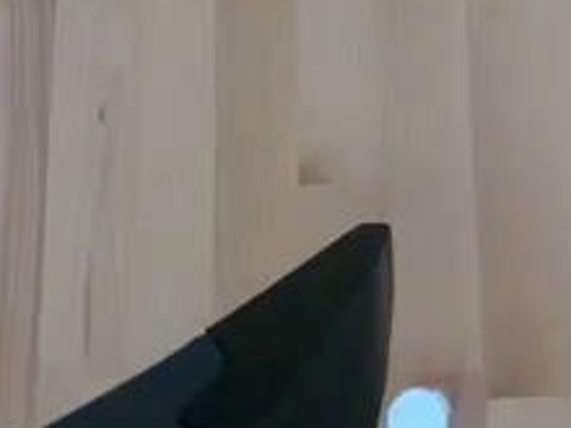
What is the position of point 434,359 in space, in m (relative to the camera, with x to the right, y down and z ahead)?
(0.078, 0.074, 0.438)

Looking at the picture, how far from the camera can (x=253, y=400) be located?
0.066 metres

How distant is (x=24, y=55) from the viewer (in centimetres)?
51.7

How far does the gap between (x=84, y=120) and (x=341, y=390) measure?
43.8 cm

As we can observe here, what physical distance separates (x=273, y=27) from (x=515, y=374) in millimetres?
230

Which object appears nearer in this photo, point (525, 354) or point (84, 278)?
point (525, 354)

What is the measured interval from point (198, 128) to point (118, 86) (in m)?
0.054

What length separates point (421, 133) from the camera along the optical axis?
0.451 m

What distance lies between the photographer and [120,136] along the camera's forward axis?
1.628ft

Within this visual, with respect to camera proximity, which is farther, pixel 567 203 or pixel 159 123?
pixel 159 123

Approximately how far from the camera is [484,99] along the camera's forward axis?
0.443 meters

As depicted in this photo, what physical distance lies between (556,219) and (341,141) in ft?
0.405

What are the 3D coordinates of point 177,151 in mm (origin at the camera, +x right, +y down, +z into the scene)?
(-56, -35, 487)

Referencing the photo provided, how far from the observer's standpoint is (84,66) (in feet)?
1.661

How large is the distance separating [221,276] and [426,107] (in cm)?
14.1

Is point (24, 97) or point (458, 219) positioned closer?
point (458, 219)

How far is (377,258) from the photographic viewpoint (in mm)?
95

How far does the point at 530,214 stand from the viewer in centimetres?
43.1

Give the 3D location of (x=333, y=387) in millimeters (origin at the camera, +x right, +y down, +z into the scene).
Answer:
(5, 16, 84)

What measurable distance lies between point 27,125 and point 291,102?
0.493 ft

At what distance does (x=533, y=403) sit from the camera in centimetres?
42.2
